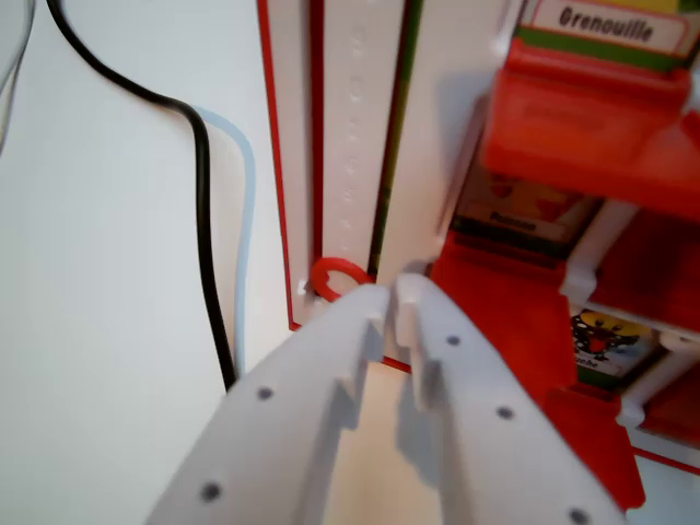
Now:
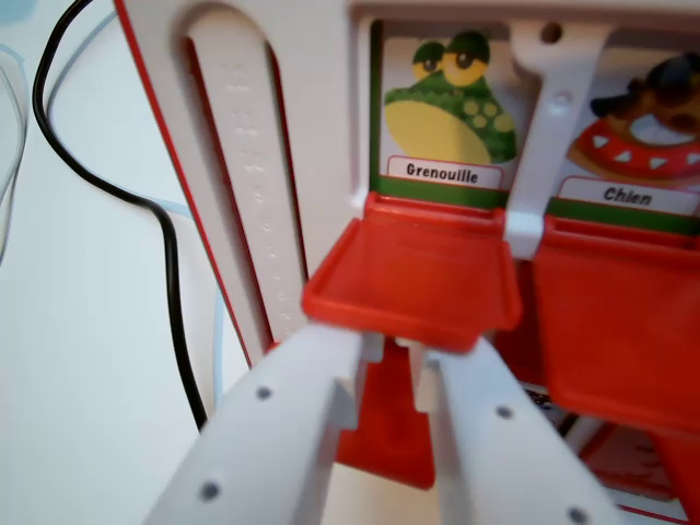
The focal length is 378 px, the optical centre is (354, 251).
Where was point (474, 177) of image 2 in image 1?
[647, 33]
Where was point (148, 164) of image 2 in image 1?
[172, 60]
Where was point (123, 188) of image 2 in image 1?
[143, 86]
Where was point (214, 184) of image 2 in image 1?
[303, 29]
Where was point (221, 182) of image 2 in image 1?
[310, 29]
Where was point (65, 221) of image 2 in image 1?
[73, 117]
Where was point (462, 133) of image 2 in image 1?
out of view
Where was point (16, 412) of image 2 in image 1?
[11, 322]
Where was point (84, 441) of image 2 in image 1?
[88, 355]
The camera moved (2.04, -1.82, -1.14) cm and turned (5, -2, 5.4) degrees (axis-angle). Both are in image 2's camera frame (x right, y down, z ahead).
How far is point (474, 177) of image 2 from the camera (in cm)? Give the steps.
Same point in image 1: (647, 33)
Lens distortion: small
With the camera's turn undone = (647, 33) rotated by (-5, 2, -5.4) degrees = (634, 44)
Parallax in x = 634 − 474 = 160 px
Pixels from centre = 634 − 354 = 280 px
Depth = (focal length × move right − pixels from centre × move ahead) / parallax = (378 × 2.04 − 280 × (-1.14)) / 160 = (771.12 − (-319.2)) / 160 = 1090.32 / 160 = 6.8 cm
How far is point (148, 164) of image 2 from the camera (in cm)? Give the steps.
Same point in image 1: (172, 60)
Lens distortion: small
With the camera's turn undone = (172, 60) rotated by (-5, 2, -5.4) degrees = (180, 119)
Parallax in y = 119 − 164 = -45 px
Pixels from centre = 119 − 251 = -132 px
Depth = (focal length × move down − pixels from centre × move ahead) / parallax = (378 × (-1.82) − (-132) × (-1.14)) / (-45) = (-687.96 − 150.48) / (-45) = -838.44 / (-45) = 18.6 cm
